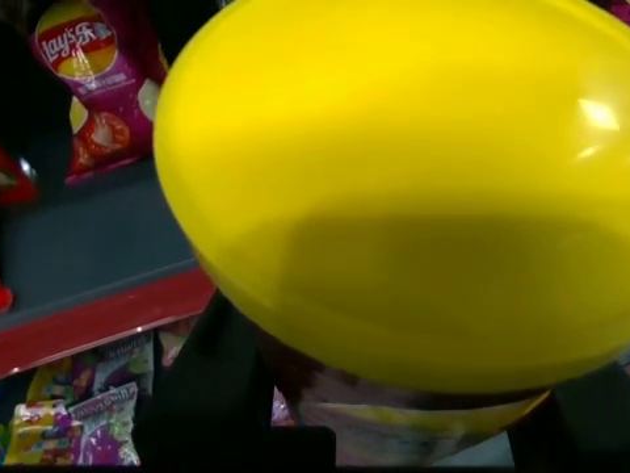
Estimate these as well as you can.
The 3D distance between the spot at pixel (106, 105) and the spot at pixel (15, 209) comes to 15.2 cm.
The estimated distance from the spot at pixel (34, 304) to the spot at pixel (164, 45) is 32.1 cm.
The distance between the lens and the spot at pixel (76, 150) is 49.1 cm.
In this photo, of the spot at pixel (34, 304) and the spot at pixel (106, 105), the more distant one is the spot at pixel (106, 105).
